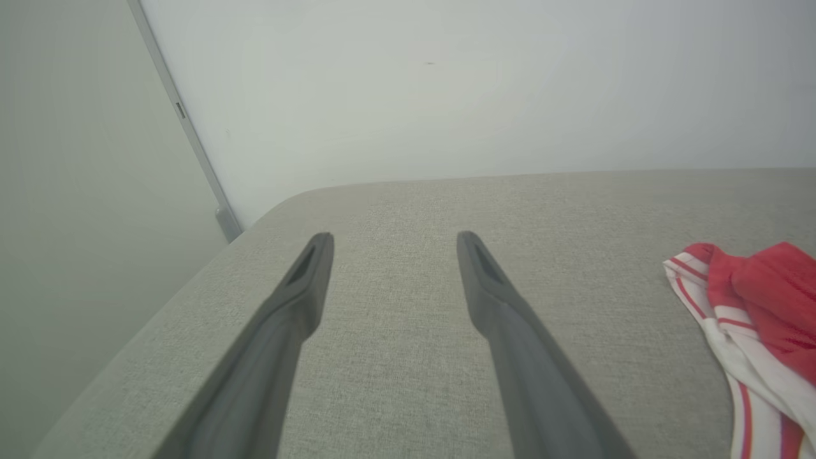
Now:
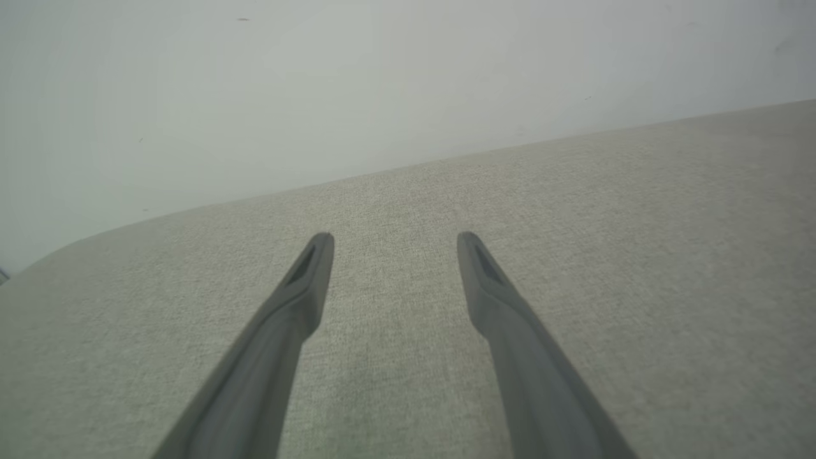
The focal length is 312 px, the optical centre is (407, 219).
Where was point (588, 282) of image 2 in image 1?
[636, 240]
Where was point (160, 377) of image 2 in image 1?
[416, 245]
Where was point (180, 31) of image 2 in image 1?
[390, 67]
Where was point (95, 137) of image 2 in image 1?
[320, 127]
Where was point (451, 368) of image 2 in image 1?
[557, 259]
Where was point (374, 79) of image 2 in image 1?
[512, 107]
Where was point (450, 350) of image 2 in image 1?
[557, 254]
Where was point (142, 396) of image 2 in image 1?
[410, 250]
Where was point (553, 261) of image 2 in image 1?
[620, 229]
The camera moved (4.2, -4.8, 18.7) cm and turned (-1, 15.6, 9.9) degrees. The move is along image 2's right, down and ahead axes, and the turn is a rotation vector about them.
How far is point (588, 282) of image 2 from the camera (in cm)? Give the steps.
Match in image 1: (636, 240)
Lens distortion: small
Without the rotation = (636, 240) rotated by (1, -15.6, -9.9) degrees = (525, 205)
Parallax in y = 205 - 282 = -77 px
Pixels from centre = 205 - 219 = -14 px
Depth = (focal length × move down - pixels from centre × move ahead) / parallax = (312 × (-4.8) - (-14) × 18.7) / (-77) = (-1497.6 - (-261.8)) / (-77) = -1235.8 / (-77) = 16.0 cm
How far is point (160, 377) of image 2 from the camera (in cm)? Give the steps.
Match in image 1: (416, 245)
Lens distortion: too large to triangulate
Depth by eye ≈ 14.5 cm
